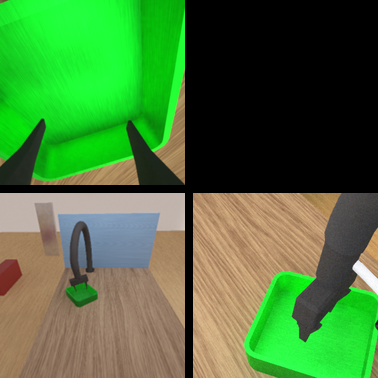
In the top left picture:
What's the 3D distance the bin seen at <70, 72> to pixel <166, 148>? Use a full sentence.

Between the bin seen at <70, 72> and pixel <166, 148>, the distance is 30.8 cm.

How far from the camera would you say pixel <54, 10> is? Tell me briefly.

Pixel <54, 10> has a depth from the camera of 10.5 cm.

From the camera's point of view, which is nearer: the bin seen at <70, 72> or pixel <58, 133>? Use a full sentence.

For the bin seen at <70, 72> versus pixel <58, 133>, closer to the camera is the bin seen at <70, 72>.

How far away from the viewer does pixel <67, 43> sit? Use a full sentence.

Seen from the camera, pixel <67, 43> lies at a depth of 12.3 cm.

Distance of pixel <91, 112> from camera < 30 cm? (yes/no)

yes

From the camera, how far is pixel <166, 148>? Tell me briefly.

The z-distance from the camera to pixel <166, 148> is 31.7 cm.

